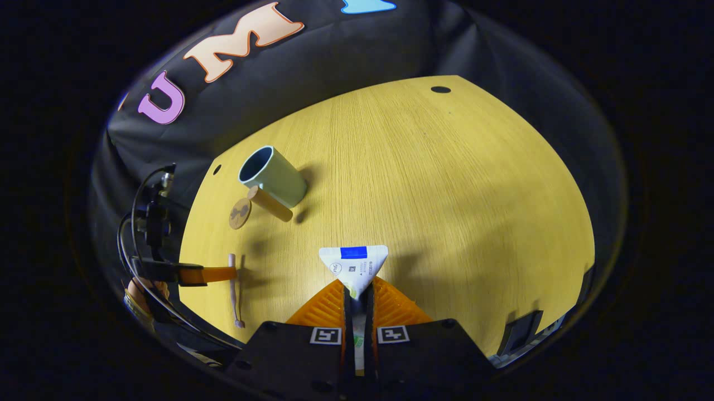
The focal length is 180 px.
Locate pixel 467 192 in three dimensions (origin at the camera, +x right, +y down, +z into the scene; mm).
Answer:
(150, -20, 213)

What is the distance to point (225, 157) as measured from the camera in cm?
58.7

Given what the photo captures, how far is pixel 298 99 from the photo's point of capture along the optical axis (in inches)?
18.94

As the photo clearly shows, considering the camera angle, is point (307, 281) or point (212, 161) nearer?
point (307, 281)

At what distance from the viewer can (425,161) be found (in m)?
0.258

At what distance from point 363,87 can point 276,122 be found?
0.344 meters

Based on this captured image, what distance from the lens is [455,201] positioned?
213mm

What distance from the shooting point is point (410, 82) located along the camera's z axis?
0.417 metres

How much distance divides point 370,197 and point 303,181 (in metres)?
0.132

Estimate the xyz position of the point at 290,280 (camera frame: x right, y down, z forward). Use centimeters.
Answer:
(-10.2, 13.1, 23.7)

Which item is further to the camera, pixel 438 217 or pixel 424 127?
pixel 424 127

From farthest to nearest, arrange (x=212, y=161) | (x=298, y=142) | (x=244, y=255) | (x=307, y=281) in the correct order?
(x=212, y=161), (x=298, y=142), (x=244, y=255), (x=307, y=281)

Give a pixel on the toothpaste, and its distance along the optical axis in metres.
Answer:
(354, 266), 0.121 metres

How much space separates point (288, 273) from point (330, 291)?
0.539 feet

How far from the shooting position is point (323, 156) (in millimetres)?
347

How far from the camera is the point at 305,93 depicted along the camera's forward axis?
18.19 inches

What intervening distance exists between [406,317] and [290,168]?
282mm

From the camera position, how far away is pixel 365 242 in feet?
0.753
